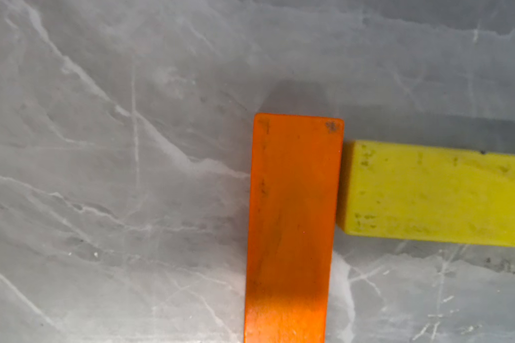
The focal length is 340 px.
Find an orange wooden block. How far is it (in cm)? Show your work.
Location: (297, 144)
Edges: (248, 249), (331, 254)
Apparent size = √((331 − 248)² + (254 − 249)²) = 83 px
Physical size ≈ 2.8 cm
Depth = focal length × physical size ÷ apparent size = 340 × 2.8 ÷ 83 = 11.5 cm
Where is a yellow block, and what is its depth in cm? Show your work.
Location: (414, 192)
Edges: (470, 244), (478, 152)
Apparent size = √((478 − 470)² + (244 − 152)²) = 92 px
Physical size ≈ 2.9 cm
Depth = focal length × physical size ÷ apparent size = 340 × 2.9 ÷ 92 = 10.7 cm
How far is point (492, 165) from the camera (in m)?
0.11
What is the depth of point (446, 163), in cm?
11.1
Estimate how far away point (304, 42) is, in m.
0.12
